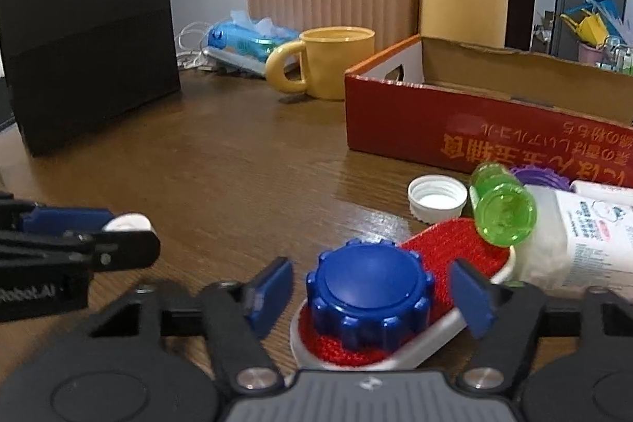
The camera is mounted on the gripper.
open gripper how much for the blue cap in centimetres?

5.1cm

Depth estimate for the blue cap, please. I need it in centimetres.

14.3cm

I want to know how far the red cardboard box is from the camera. I need it in centimetres.

29.0cm

